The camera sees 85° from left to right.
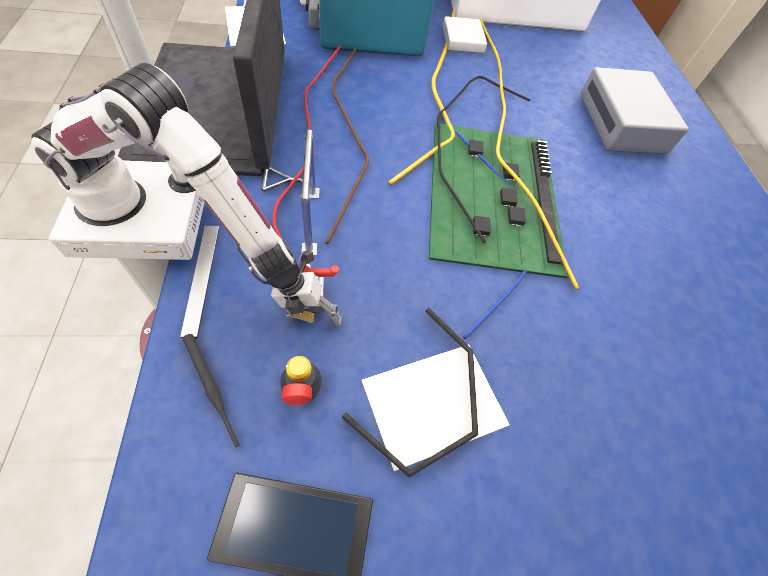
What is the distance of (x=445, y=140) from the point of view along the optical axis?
4.926 ft

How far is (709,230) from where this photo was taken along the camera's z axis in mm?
1423

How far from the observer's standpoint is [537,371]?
1.085m

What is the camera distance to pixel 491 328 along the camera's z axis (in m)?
1.136

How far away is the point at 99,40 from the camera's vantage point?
2.825 m

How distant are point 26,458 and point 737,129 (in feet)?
15.018

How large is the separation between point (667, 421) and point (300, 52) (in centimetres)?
180.2

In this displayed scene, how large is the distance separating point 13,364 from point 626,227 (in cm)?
237.2

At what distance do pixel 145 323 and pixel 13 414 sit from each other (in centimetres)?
54.5

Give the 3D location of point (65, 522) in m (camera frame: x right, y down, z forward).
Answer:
(-1.091, 0.803, 1.427)

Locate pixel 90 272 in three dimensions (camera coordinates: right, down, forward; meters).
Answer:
(-1.355, -0.072, 1.924)

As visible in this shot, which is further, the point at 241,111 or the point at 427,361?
the point at 241,111

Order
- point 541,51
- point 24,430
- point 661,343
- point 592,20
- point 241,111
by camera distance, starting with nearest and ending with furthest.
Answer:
1. point 661,343
2. point 241,111
3. point 24,430
4. point 541,51
5. point 592,20

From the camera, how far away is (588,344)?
114.2cm

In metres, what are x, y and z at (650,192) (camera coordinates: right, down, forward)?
(0.954, -0.342, 1.491)

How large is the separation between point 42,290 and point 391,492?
1857 mm

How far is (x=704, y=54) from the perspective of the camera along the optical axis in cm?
297.5

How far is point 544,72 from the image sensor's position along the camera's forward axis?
1.825 metres

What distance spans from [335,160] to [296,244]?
37.2 centimetres

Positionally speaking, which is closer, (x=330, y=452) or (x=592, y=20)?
(x=330, y=452)

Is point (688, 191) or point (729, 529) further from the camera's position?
point (688, 191)

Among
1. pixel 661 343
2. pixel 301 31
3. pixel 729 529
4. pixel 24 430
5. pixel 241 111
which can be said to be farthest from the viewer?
pixel 301 31

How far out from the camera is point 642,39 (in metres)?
2.074
